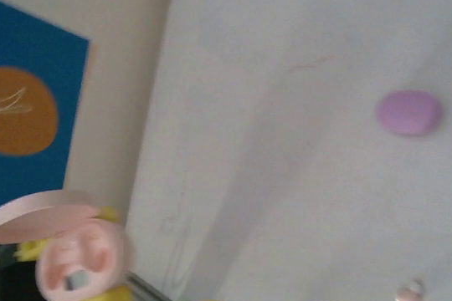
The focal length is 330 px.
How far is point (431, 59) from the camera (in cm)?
34.0
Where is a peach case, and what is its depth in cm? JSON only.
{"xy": [89, 245], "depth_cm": 17.4}
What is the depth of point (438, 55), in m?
0.336
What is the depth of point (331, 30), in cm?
42.9
